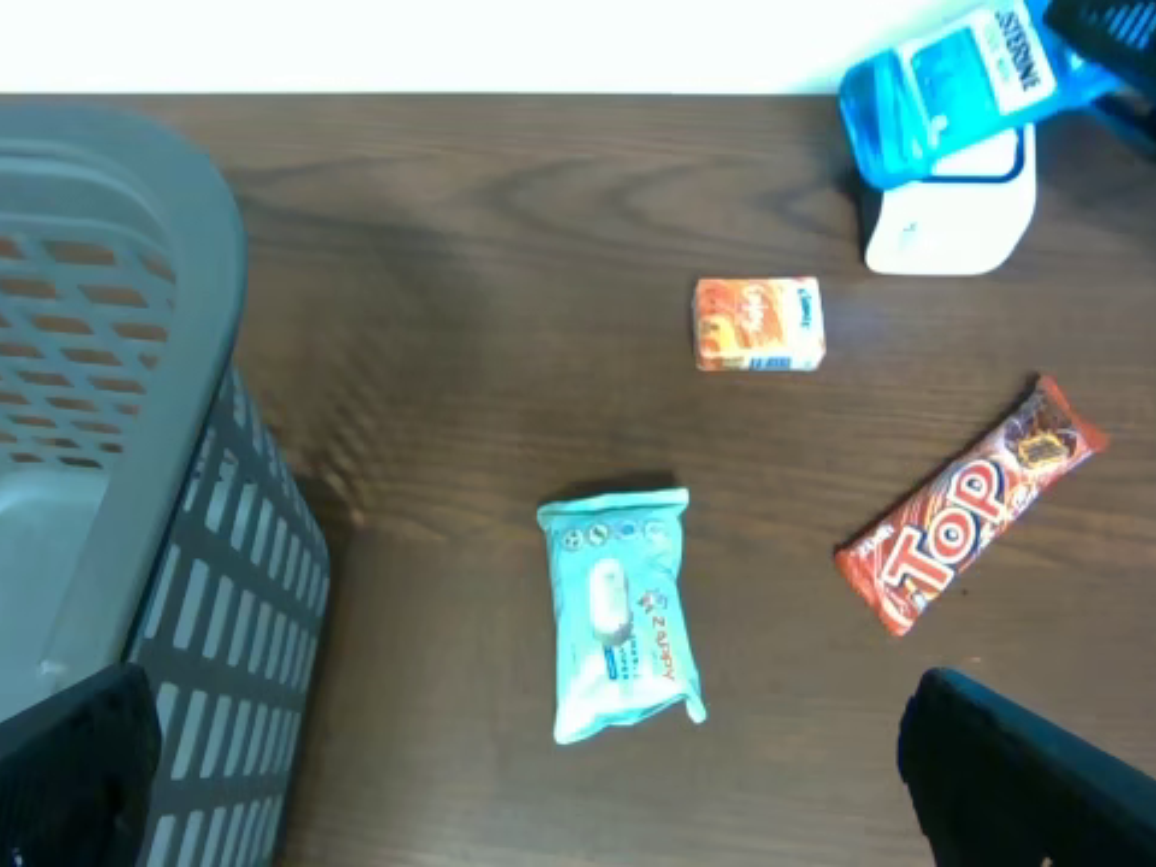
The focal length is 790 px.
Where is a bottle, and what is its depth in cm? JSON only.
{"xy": [969, 83], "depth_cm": 43.4}
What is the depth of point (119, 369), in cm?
33.6
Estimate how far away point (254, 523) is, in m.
0.293
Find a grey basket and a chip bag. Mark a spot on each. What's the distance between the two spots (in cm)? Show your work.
Grey basket: pixel (27, 514), depth ≈ 47.0 cm
Chip bag: pixel (627, 675), depth ≈ 39.2 cm
Offset across the image ≈ 35.9 cm
Depth offset = 47.0 − 39.2 = 7.8 cm
Distance = √(offset across the image² + depth offset²) = √(35.9² + 7.8²) = 36.7 cm
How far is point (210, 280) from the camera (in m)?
0.200
